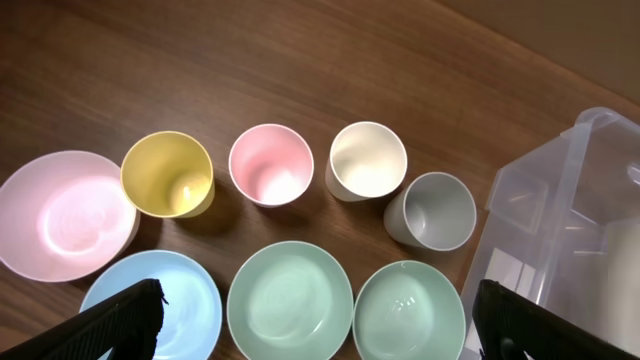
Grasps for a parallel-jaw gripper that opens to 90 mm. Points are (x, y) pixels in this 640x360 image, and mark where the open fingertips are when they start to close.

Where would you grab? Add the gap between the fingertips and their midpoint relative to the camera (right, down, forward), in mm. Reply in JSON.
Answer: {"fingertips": [[413, 173], [443, 257]], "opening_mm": 90, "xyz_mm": [111, 35, 334]}

